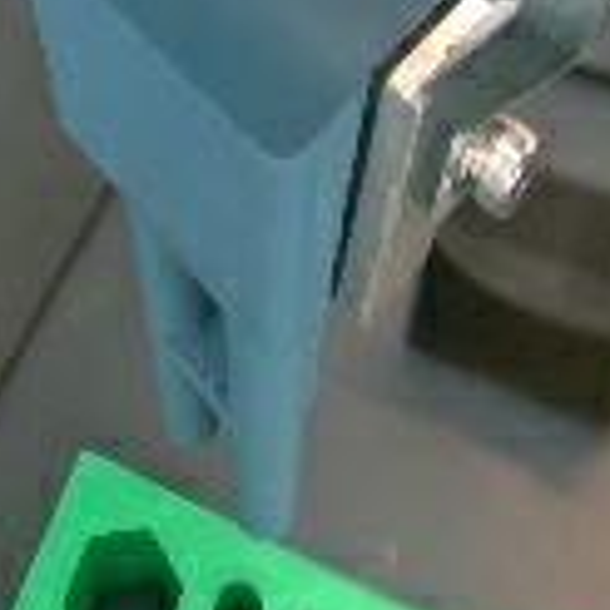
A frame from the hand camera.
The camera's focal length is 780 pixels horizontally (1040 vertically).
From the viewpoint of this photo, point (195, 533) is 0.358 m away.
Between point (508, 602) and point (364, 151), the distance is 0.328 m.
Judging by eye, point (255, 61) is 0.117 m from the camera.
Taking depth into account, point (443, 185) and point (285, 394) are 0.067 m apart.
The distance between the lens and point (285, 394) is 0.176 m.
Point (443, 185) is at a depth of 0.121 m.
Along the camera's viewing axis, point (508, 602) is 0.411 m out.
